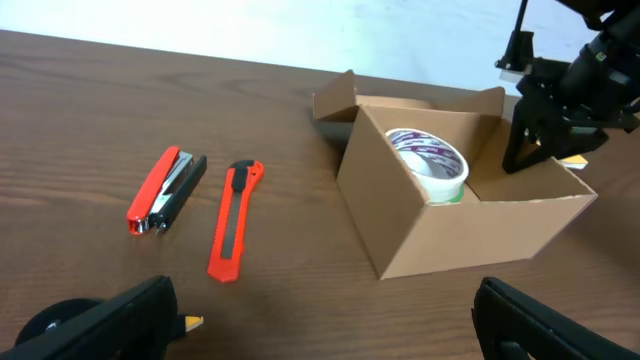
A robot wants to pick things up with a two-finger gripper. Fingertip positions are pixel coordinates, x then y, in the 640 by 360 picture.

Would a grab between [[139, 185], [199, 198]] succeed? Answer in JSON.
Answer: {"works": true}

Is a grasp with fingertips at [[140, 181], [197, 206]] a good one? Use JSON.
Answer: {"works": true}

